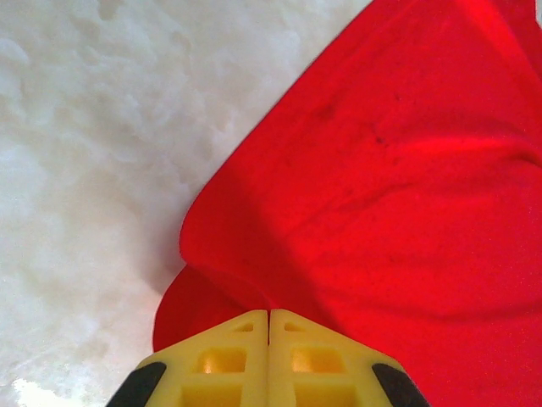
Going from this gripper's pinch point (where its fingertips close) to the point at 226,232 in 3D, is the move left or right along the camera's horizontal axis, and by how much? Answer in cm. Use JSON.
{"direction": "left", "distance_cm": 2.2}

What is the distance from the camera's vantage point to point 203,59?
16.8 centimetres

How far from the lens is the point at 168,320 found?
16.6 centimetres

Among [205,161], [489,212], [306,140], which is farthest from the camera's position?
[489,212]

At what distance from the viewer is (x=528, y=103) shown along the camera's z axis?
1.015 feet

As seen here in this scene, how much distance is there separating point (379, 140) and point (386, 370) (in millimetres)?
188

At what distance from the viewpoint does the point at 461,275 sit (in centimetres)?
28.0

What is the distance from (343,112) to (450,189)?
0.12 meters

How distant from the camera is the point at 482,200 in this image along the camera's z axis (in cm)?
28.6

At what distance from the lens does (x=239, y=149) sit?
0.589ft

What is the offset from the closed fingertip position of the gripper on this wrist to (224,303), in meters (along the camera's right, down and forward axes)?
(-0.022, 0.017, 0.083)

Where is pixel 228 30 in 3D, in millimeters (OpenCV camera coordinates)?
(-19, -91, 173)

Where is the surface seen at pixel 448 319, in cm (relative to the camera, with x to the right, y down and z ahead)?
(15.2, 9.4, 27.4)

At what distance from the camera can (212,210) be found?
0.17 meters

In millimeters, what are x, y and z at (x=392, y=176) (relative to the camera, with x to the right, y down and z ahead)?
(89, -21, 234)

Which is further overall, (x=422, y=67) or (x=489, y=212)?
(x=489, y=212)

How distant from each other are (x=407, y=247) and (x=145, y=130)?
198 millimetres

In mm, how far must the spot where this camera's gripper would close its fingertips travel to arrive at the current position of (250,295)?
92

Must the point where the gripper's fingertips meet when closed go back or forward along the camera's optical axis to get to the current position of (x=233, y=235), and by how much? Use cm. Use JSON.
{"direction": "forward", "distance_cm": 8.8}

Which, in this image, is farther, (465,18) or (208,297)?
(465,18)

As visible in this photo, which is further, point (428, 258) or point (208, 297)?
point (428, 258)

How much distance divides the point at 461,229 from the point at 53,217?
0.949ft

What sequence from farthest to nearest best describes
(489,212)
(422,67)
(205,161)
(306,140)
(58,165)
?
(489,212), (422,67), (306,140), (205,161), (58,165)

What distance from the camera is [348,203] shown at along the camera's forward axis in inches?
8.54

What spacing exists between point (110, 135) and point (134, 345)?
101 millimetres

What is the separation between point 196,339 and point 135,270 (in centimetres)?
9.8

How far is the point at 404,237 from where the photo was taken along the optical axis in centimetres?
24.5
